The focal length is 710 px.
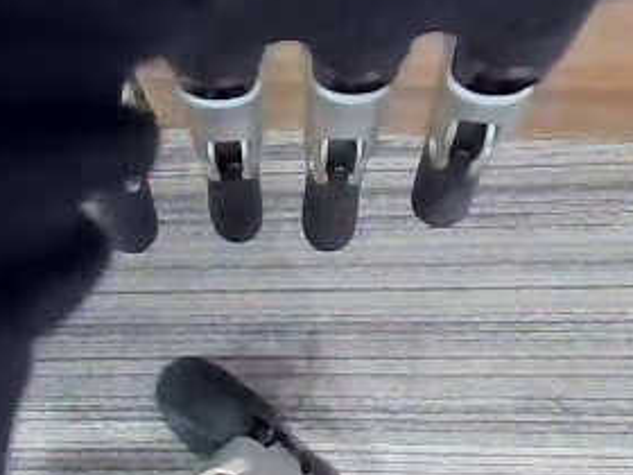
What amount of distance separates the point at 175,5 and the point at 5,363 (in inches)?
1.52

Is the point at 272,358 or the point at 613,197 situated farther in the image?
the point at 613,197

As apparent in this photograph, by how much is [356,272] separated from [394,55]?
20.58 inches

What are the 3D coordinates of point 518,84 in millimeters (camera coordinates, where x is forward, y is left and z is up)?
(141, -37, 28)

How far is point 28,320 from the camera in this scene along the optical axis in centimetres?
6.6

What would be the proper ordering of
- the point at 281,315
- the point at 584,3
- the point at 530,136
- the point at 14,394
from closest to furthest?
the point at 14,394
the point at 584,3
the point at 281,315
the point at 530,136

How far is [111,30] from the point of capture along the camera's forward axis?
0.066 meters

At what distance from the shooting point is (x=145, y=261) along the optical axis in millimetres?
643

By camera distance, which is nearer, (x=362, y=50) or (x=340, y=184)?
(x=362, y=50)

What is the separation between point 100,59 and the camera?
0.217 ft

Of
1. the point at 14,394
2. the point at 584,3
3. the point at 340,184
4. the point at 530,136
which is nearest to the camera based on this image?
the point at 14,394

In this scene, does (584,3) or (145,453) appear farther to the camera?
(145,453)

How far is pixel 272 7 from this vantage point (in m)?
0.100

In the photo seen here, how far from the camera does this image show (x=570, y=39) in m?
0.127

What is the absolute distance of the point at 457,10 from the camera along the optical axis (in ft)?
0.357

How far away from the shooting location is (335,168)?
0.196m

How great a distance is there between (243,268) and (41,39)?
58.8 cm

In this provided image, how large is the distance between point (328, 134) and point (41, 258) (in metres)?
0.116

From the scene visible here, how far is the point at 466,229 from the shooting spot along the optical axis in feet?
2.160

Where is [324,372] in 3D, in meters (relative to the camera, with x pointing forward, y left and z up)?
(0.612, -0.007, -0.116)

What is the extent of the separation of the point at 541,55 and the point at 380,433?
506 mm

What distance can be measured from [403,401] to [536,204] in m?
0.213

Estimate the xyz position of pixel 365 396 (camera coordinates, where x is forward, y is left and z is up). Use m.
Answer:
(0.606, -0.041, -0.136)
